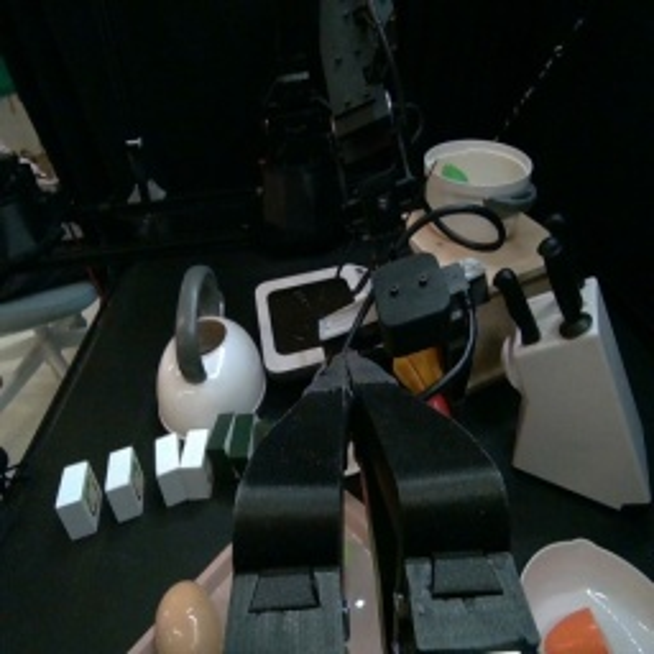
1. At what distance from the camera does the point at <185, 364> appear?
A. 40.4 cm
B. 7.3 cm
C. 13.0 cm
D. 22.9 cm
A
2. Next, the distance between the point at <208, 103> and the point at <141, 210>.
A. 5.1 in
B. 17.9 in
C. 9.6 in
C
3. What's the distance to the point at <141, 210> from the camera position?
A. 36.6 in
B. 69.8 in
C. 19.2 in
A
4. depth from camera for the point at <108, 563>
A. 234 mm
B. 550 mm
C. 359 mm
C
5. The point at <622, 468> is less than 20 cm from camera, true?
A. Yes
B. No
B
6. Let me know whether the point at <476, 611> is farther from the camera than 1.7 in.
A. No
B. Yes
B
